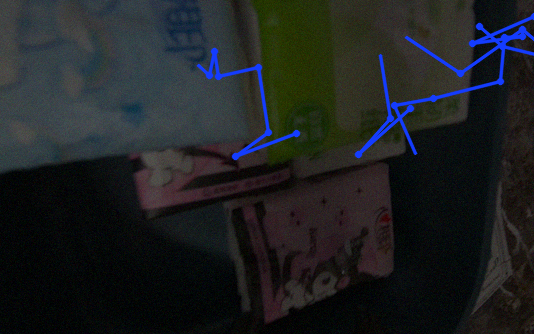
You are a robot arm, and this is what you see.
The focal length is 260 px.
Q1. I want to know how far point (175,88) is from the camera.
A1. 2.6 in

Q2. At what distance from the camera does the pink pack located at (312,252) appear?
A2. 4.2 in

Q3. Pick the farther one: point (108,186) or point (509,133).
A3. point (509,133)

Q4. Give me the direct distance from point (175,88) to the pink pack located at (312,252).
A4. 3.0 in

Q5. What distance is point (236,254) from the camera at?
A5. 4.1 in

